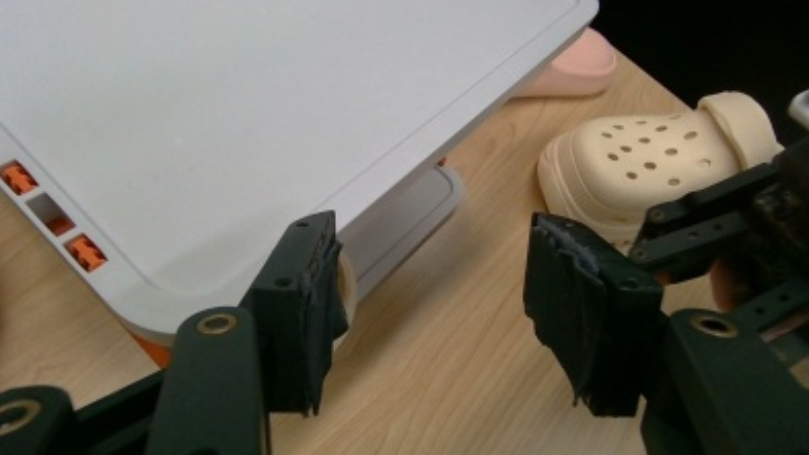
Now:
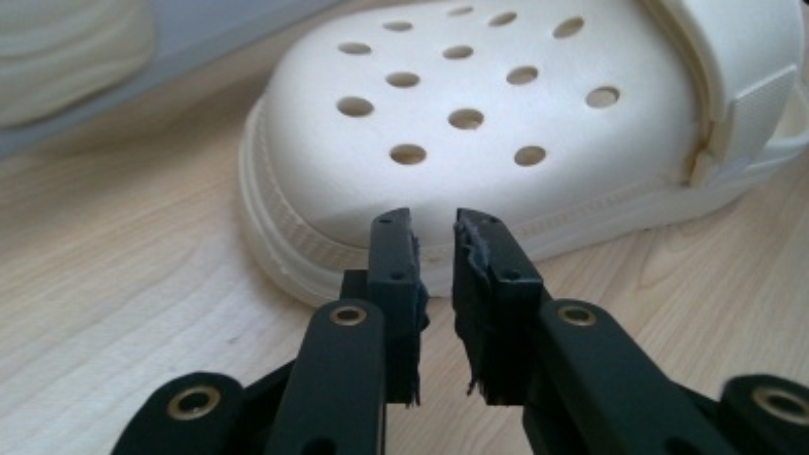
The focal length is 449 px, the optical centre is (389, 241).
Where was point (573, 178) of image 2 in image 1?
hidden
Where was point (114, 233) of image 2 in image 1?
[341, 430]
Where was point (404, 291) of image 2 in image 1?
on the gripper
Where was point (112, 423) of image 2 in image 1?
out of view
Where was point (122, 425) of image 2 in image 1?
out of view
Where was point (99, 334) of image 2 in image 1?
out of view
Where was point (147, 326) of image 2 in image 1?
out of view
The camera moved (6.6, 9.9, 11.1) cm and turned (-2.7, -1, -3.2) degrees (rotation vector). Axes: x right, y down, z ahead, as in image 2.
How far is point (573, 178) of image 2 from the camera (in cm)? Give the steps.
In image 1: hidden, so can't triangulate
Estimated depth ~ 12.2 cm
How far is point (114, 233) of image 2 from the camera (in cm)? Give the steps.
In image 1: (341, 430)
Lens distortion: small
With the camera's turn undone = (341, 430) rotated by (2.7, 1, 3.2) degrees = (340, 403)
Shift in x = 340 - 114 = 226 px
Pixels from centre = 340 - 389 = -49 px
Depth = (focal length * move right - pixels from centre * move ahead) / shift = (449 * 6.6 - (-49) * 11.1) / 226 = (2963.4 - (-543.9)) / 226 = 3507.3 / 226 = 15.5 cm
